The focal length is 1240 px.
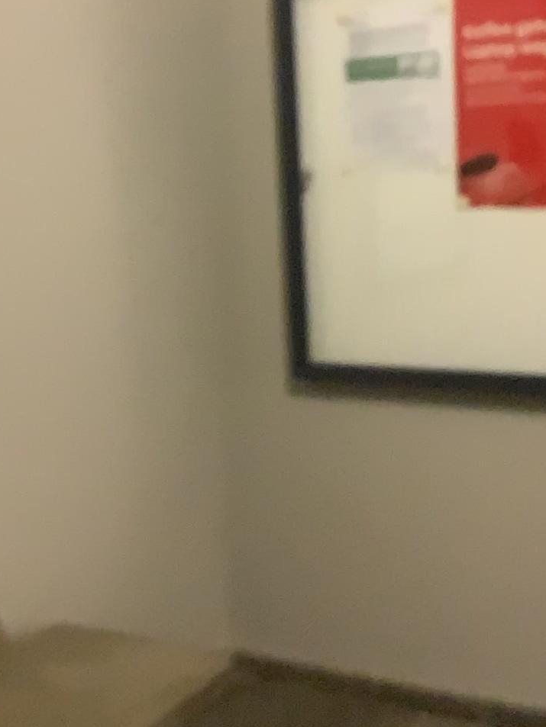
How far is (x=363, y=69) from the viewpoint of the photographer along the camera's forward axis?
10.5ft

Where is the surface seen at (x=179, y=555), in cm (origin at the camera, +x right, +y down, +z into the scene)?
(-26, 54, 357)

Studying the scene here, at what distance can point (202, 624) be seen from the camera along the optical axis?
365cm

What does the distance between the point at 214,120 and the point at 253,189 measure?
238 mm

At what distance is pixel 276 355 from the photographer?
3.46 metres

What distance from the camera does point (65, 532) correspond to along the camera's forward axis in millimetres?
3068

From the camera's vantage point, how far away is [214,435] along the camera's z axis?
3610 millimetres

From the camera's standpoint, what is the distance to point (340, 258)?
3.32 metres

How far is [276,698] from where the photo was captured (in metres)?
3.48

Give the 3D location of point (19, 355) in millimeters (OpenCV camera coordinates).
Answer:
(-589, -20, 2887)

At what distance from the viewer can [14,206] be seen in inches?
112

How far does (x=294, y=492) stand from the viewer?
11.6ft

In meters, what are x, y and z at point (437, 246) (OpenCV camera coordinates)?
(0.42, -0.30, 3.18)
